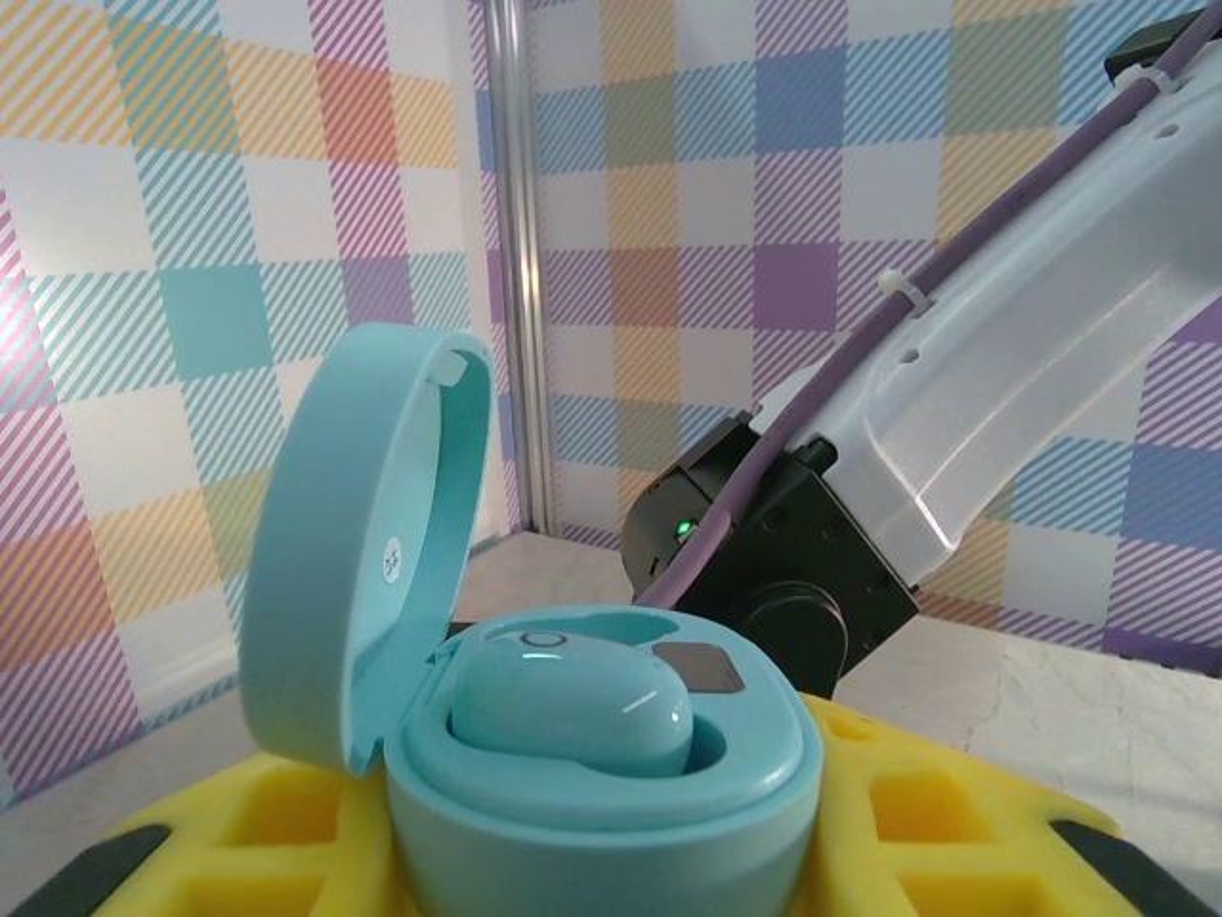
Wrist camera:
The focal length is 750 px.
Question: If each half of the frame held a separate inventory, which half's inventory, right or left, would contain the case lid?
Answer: Left.

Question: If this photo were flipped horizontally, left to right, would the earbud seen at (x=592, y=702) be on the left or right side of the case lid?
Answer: Left.

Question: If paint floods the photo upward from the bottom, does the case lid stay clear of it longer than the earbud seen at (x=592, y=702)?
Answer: Yes.

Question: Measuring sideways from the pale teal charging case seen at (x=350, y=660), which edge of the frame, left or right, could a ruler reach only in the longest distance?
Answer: Right.

